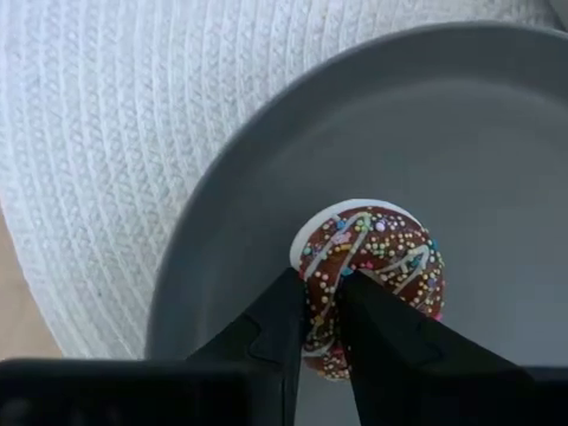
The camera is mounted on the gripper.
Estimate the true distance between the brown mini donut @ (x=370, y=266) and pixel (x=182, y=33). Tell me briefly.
I get 96 mm.
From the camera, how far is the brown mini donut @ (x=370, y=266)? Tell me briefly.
Looks like 99 mm.
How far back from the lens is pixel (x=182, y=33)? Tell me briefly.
I'd say 126 mm.
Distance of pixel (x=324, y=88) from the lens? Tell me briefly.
122 mm.
